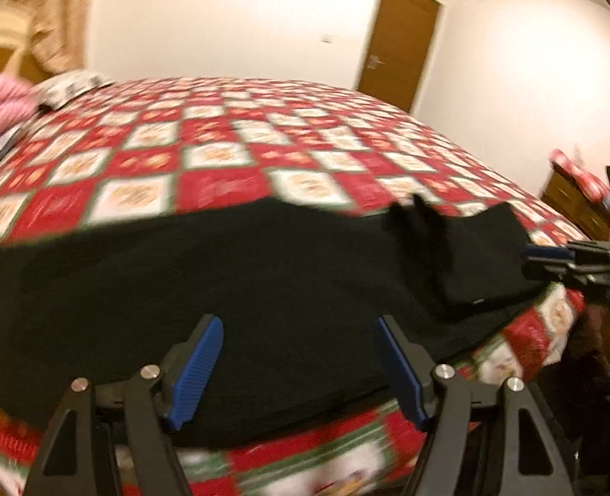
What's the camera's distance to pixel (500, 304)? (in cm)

21.2 centimeters from the camera.

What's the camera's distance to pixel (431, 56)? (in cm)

229.1 centimeters from the camera.

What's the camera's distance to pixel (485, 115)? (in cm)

186.9 centimeters from the camera.

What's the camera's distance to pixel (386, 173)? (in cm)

41.5 centimeters from the camera.

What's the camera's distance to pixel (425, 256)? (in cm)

22.4 centimeters from the camera.

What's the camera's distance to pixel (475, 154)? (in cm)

209.1 centimeters from the camera.

